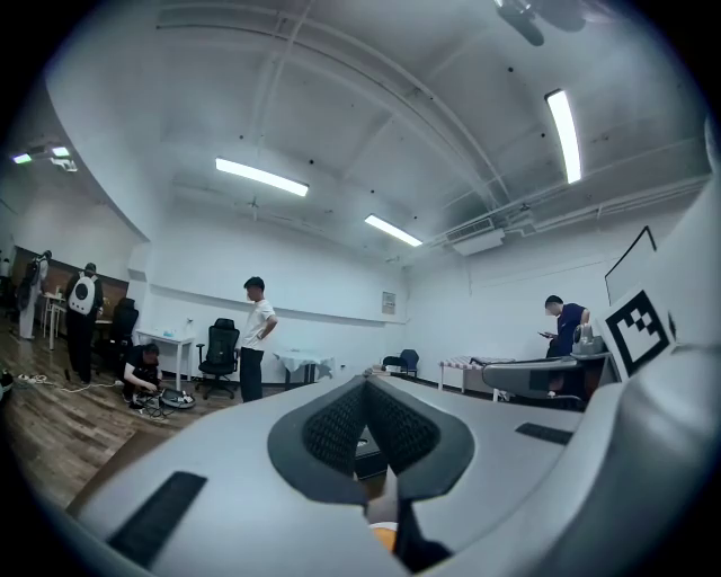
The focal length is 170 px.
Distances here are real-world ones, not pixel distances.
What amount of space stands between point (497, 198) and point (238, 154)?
445.7cm

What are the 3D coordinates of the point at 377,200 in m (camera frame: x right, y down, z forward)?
(0.272, -1.686, 2.991)

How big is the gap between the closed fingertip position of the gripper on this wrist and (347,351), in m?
3.944

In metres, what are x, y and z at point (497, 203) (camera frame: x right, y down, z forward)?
(2.384, -1.535, 2.389)

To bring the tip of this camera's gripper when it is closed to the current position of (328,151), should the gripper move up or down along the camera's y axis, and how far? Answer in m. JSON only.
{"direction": "up", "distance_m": 2.084}

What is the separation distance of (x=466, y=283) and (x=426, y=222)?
1.677m

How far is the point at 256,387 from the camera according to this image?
166.6 centimetres

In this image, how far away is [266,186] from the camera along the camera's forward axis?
253.7 cm

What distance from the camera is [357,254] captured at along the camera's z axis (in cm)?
427.5

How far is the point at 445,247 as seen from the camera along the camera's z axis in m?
3.982

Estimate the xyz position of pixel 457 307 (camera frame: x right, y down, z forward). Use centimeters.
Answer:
(220.5, 41.6, 368.2)

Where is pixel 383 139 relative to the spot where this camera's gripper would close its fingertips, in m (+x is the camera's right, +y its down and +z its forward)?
(0.267, -2.120, 1.778)

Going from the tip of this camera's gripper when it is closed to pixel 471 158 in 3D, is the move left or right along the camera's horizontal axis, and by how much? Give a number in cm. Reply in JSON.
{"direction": "right", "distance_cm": 160.0}

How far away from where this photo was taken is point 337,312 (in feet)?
12.355

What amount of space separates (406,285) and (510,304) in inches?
112.07

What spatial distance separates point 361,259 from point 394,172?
2.268 meters

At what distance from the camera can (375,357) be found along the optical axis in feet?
13.604

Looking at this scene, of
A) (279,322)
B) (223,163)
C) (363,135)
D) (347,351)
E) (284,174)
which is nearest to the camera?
(223,163)

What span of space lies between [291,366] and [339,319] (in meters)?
1.753

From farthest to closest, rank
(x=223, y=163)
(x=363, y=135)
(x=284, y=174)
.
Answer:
(x=284, y=174), (x=363, y=135), (x=223, y=163)

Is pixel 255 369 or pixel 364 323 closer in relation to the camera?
pixel 255 369

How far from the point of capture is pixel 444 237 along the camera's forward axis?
3514 millimetres

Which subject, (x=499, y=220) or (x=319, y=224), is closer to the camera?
(x=499, y=220)

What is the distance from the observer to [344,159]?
2222mm

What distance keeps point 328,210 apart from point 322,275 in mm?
1393

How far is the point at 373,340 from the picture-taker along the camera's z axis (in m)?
4.197
